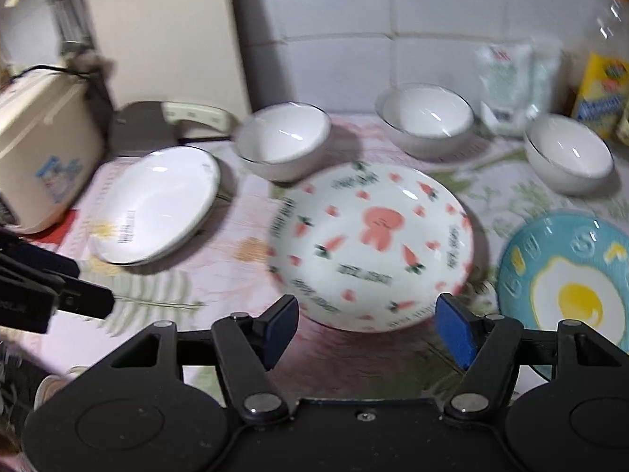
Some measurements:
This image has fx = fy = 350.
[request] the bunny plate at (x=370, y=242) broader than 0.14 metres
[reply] yes
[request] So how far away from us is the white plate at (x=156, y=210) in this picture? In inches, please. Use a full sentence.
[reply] The distance from the camera to the white plate at (x=156, y=210) is 16.3 inches.
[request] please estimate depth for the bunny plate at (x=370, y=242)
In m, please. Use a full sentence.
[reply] The depth of the bunny plate at (x=370, y=242) is 0.355 metres.
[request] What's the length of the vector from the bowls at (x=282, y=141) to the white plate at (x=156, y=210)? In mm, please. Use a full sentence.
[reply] The estimated distance from the white plate at (x=156, y=210) to the bowls at (x=282, y=141) is 196 millimetres.
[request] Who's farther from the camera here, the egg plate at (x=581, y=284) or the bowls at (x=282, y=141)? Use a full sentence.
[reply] Between the egg plate at (x=581, y=284) and the bowls at (x=282, y=141), the object deeper in the scene is the bowls.
